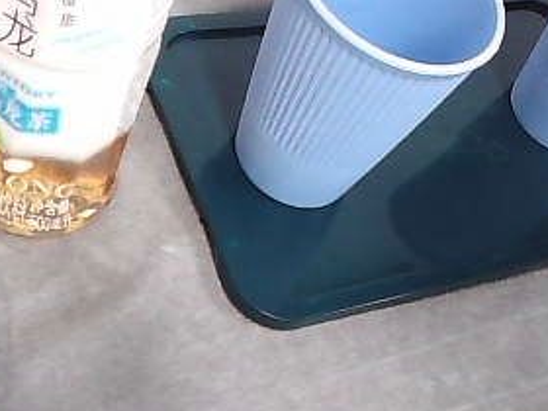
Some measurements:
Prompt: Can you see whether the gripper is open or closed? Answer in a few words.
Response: No, no gripper is visible.

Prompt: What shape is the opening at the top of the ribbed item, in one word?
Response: Round

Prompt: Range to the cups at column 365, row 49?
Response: Maybe 298 mm.

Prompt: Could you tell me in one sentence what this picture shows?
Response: A light blue ribbed cup and part of another blue cup are on a dark teal tray on a grey surface, with a labelled bottle of amber liquid to the left.

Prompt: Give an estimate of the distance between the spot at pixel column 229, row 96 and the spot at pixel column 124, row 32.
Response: approx 152 mm

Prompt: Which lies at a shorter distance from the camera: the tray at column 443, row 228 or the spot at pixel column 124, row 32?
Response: Pretty sure it's the spot at pixel column 124, row 32.

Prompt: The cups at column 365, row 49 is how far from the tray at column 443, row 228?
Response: Roughly 135 mm in a straight line.

